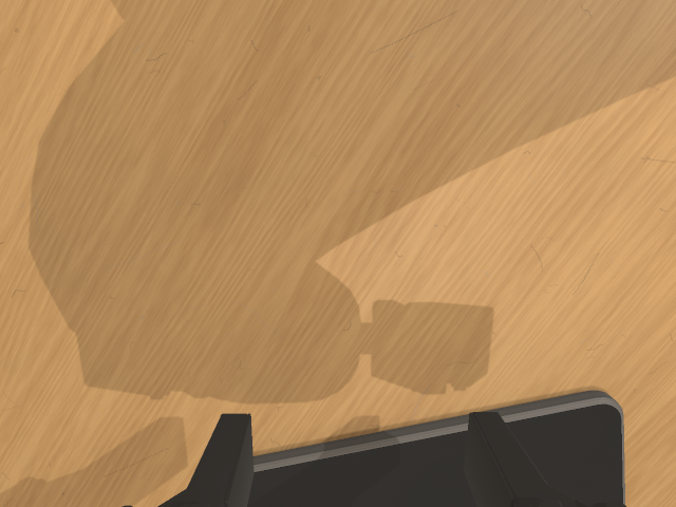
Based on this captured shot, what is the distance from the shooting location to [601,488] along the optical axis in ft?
0.62

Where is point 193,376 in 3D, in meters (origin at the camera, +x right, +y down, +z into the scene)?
(-0.054, 0.046, 0.174)

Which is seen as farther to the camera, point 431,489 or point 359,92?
point 431,489

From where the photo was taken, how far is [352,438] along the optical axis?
18.2 cm

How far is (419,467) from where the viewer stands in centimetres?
18.1

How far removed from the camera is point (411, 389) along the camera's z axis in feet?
0.59

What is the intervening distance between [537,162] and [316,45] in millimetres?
83

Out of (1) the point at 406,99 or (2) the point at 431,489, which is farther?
(2) the point at 431,489

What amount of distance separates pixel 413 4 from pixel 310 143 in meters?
0.05

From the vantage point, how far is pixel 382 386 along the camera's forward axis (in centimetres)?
17.9

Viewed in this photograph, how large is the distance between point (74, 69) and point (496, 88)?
0.439ft

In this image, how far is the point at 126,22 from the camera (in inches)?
5.55

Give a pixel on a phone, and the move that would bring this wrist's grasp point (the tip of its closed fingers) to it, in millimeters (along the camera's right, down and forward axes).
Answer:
[434, 459], offset (31, 21, 36)

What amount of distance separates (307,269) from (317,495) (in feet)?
0.30

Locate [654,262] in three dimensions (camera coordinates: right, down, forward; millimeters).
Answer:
(117, 3, 172)

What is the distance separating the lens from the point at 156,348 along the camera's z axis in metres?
0.17

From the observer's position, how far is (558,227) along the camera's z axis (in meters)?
0.17
